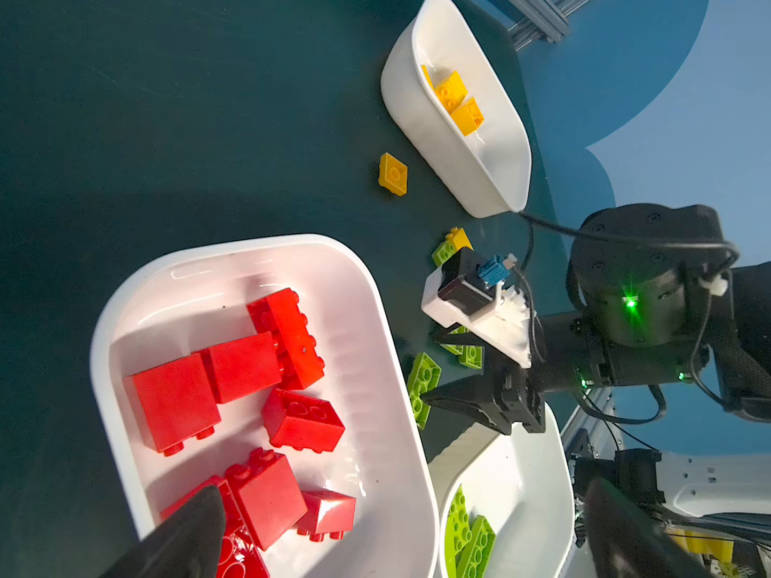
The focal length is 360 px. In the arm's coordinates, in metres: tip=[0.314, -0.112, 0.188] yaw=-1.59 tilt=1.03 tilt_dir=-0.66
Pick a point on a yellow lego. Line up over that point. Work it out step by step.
Yellow lego: at (392, 167)
Going straight down, the gripper lands at: (193, 442)
Error right in the image: about 0.146 m
Error up in the image: about 0.235 m
Image right, in the arm's axes = (cos(yaw), sin(yaw)) = (cos(-1.59), sin(-1.59)) = (-0.019, -1.000)
Image up, in the arm's axes = (-sin(yaw), cos(yaw)) = (1.000, -0.019)
Move = error right * image right + error up * image up = 0.146 * (-0.019, -1.000) + 0.235 * (1.000, -0.019) = (0.232, -0.150) m
Target = tip + move = (0.314, -0.112) + (0.232, -0.150) = (0.546, -0.262) m
Distance to move = sqrt(0.232^2 + (-0.150)^2) = 0.276 m
Lined up before the move (within 0.02 m)? 0.276 >= 0.02, so no
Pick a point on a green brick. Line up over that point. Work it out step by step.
Green brick: at (420, 385)
Going straight down, the gripper lands at: (193, 442)
Error right in the image: about 0.195 m
Error up in the image: about 0.034 m
Image right, in the arm's axes = (cos(yaw), sin(yaw)) = (cos(-1.59), sin(-1.59)) = (-0.019, -1.000)
Image up, in the arm's axes = (-sin(yaw), cos(yaw)) = (1.000, -0.019)
Move = error right * image right + error up * image up = 0.195 * (-0.019, -1.000) + 0.034 * (1.000, -0.019) = (0.030, -0.196) m
Target = tip + move = (0.314, -0.112) + (0.030, -0.196) = (0.344, -0.308) m
Distance to move = sqrt(0.030^2 + (-0.196)^2) = 0.198 m
Lined up before the move (within 0.02 m)? 0.198 >= 0.02, so no
